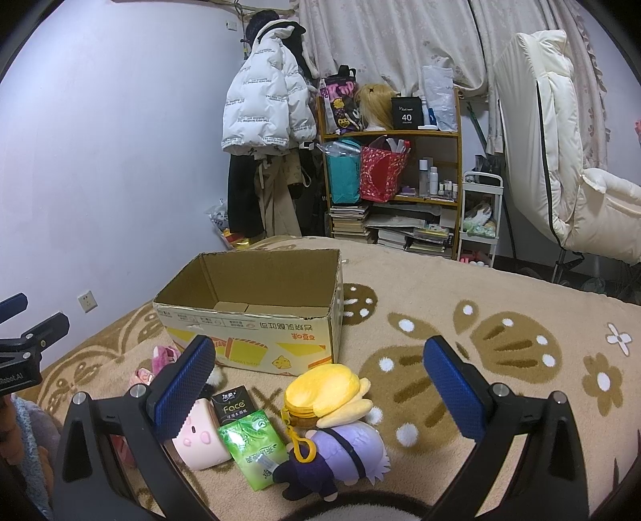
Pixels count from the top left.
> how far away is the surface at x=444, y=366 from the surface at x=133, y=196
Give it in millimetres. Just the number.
1345
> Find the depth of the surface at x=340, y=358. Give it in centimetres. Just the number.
31.6
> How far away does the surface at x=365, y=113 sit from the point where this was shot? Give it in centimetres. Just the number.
105.3
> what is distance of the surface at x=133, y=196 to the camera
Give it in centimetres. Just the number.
93.3
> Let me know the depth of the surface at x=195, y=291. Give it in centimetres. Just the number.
37.5
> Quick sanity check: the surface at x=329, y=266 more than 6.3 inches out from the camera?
yes
